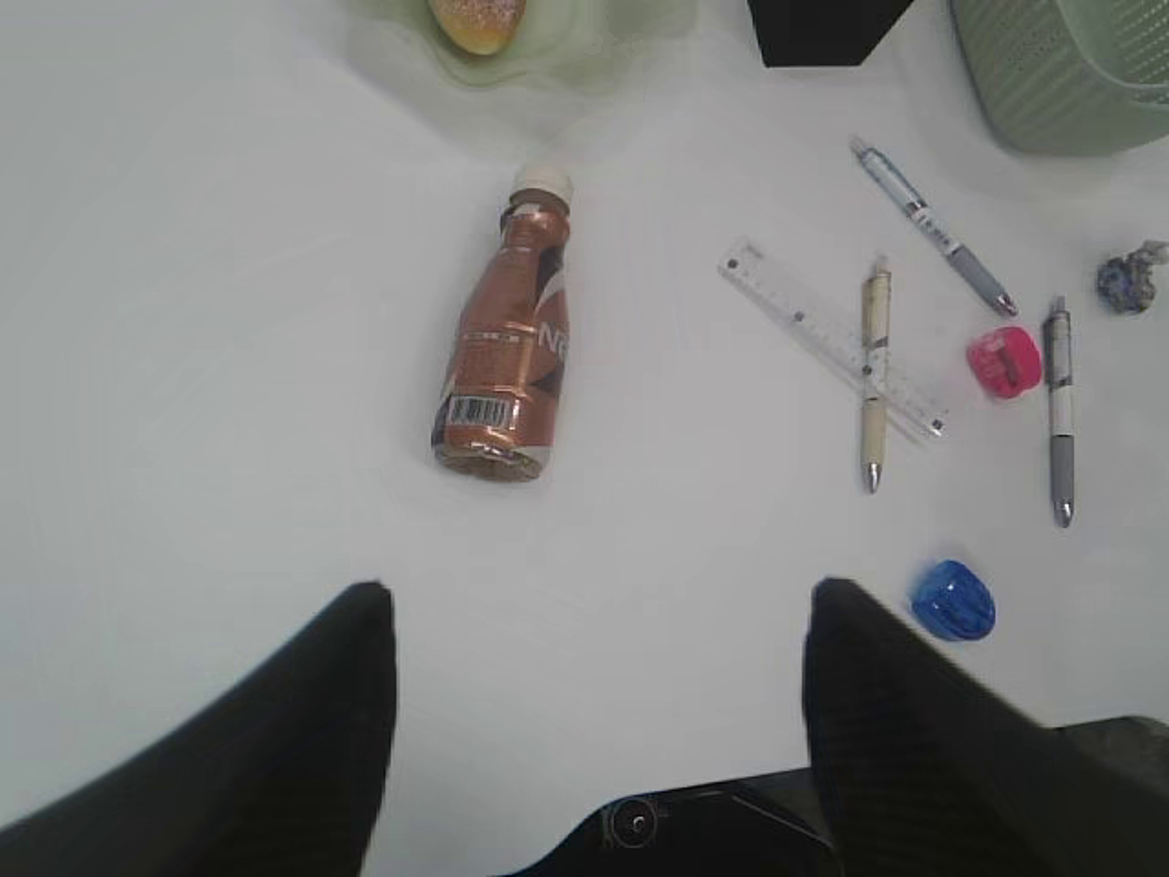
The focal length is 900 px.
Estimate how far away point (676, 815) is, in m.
0.45
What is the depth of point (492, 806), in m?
0.42
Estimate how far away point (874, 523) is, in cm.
50.5
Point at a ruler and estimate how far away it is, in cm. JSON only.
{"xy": [830, 337], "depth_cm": 52.7}
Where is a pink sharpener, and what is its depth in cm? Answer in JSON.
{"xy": [1005, 357], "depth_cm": 52.8}
